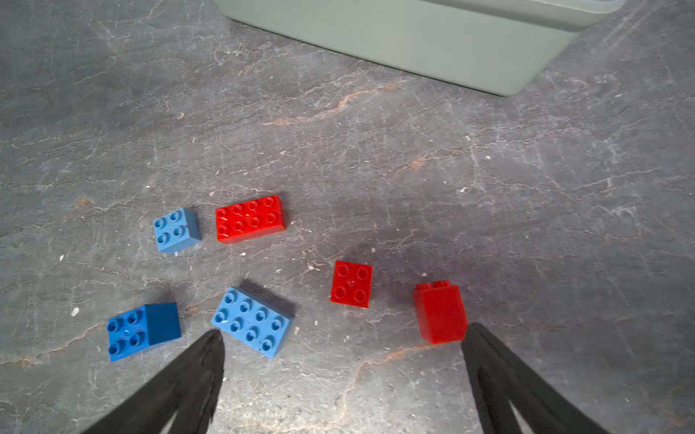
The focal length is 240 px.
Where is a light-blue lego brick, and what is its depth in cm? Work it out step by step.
Pixel: (244, 317)
Edges: (220, 303), (283, 339)
Size in pixels = sqrt((283 - 220)^2 + (339 - 303)^2) = 73 px
Actual size: about 6.6 cm
Distance = focal length * actual size / size in pixels = 240 * 6.6 / 73 = 21.7 cm
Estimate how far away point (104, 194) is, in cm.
27.7
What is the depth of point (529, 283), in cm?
23.1
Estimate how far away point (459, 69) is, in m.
0.273
